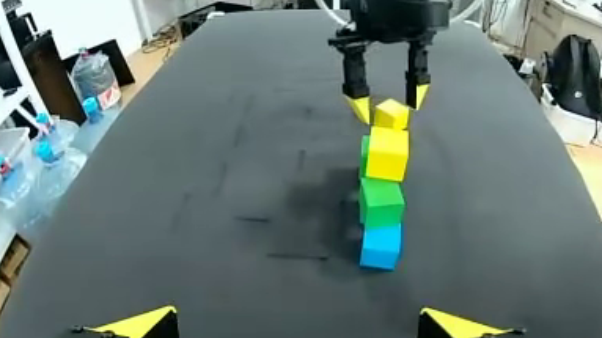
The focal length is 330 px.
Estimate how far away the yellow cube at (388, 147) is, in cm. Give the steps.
Real size: about 3.9 cm
Edge pixels: (384, 178), (391, 129)
Size in pixels = sqrt((391 - 384)^2 + (178 - 129)^2) = 49 px
Distance from the camera = focal length * real size / size in pixels = 330 * 3.9 / 49 = 26.3 cm
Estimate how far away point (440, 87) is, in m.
0.467
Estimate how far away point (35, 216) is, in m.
1.019
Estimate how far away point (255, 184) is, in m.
0.347
